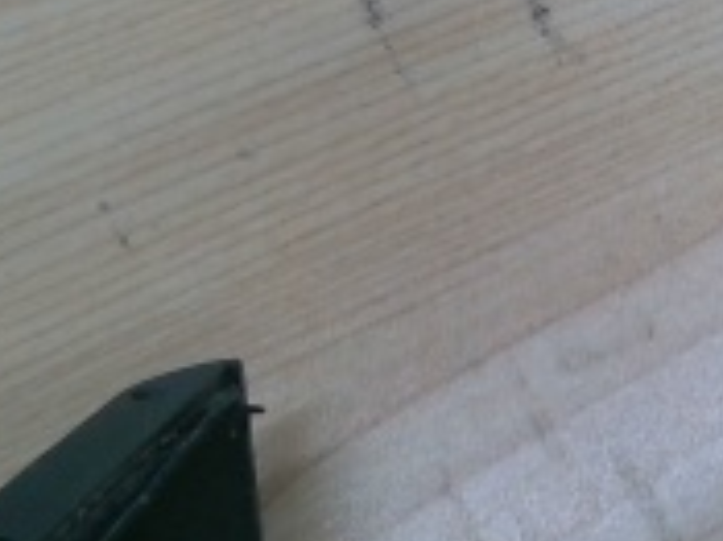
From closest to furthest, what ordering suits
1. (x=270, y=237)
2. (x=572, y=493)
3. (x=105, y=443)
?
(x=105, y=443) < (x=572, y=493) < (x=270, y=237)

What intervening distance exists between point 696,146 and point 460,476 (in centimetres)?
5.3

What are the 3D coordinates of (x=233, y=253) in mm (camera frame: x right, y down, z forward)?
(-15, -2, 120)

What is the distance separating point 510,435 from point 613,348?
0.02m

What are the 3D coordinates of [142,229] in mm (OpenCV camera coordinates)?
(-27, -5, 124)

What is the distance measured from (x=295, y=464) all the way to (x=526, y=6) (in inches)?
2.80

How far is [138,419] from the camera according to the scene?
0.256ft

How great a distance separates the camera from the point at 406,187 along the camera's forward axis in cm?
11.9

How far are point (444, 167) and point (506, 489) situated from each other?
0.143 feet

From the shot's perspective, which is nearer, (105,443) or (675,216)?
(105,443)

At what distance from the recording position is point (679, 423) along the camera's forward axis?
0.321ft

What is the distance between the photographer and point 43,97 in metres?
0.14

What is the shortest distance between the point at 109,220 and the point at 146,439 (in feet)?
0.19

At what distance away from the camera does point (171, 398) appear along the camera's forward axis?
0.08 metres

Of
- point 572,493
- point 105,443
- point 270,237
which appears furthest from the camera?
point 270,237

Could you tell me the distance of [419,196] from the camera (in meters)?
0.12

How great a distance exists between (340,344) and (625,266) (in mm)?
36

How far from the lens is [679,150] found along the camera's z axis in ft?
0.37

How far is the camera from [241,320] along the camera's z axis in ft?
0.38

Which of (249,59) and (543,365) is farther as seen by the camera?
(249,59)

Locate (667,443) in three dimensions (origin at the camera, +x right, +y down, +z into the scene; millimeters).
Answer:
(35, 20, 97)

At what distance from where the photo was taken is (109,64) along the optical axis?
0.452 feet

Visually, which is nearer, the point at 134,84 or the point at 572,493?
the point at 572,493
